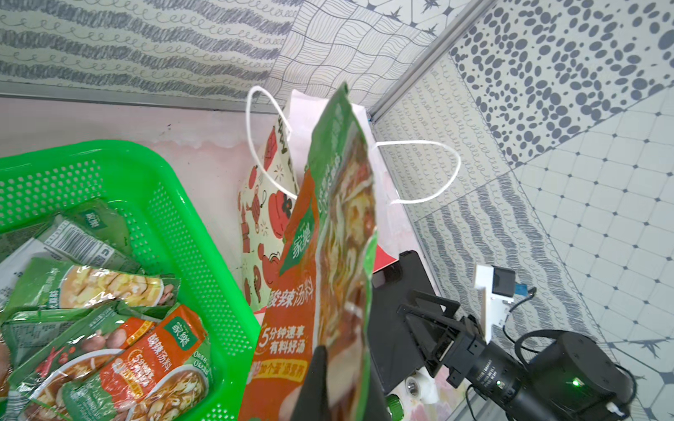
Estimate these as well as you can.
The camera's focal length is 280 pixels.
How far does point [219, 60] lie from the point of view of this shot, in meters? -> 0.510
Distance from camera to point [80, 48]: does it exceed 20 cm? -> Yes
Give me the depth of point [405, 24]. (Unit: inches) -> 23.6
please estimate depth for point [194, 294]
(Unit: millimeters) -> 411
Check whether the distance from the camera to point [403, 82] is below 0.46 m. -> No
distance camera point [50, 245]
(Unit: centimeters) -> 31.4
